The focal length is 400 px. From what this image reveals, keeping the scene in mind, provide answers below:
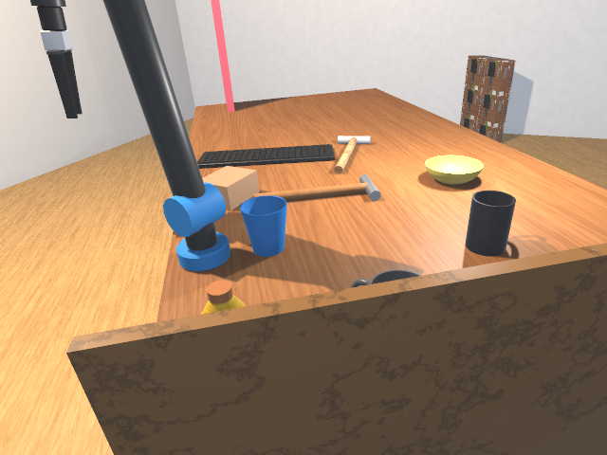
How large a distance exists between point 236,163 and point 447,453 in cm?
95.5

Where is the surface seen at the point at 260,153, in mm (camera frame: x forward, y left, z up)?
(1314, 141, 243)

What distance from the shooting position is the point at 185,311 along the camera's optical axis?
65.0 centimetres

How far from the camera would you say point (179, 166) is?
681 mm

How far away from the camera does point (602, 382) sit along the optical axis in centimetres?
53.7

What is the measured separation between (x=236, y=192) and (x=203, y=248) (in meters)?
0.26

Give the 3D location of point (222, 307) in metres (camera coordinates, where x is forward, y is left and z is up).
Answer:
(0.481, 0.097, -0.096)

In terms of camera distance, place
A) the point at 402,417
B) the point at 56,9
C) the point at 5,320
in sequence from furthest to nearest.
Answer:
1. the point at 5,320
2. the point at 56,9
3. the point at 402,417

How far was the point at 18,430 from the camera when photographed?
50.08 inches

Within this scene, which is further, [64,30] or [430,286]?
[64,30]

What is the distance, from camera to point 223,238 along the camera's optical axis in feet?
2.57

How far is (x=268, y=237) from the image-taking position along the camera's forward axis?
753 millimetres

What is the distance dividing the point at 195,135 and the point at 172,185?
0.99 metres

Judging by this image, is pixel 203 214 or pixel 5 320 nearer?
pixel 203 214

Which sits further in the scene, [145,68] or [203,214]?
[203,214]

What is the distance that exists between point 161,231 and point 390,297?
7.277 feet

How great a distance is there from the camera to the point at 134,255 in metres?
2.18

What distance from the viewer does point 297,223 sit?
895 millimetres

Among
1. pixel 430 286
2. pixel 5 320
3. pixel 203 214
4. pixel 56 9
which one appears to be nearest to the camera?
pixel 430 286

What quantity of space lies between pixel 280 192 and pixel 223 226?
170 mm

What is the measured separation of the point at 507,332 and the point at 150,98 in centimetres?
60.2

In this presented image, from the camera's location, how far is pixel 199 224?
0.71 m

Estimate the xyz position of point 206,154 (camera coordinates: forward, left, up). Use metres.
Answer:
(1.331, 0.321, 0.243)
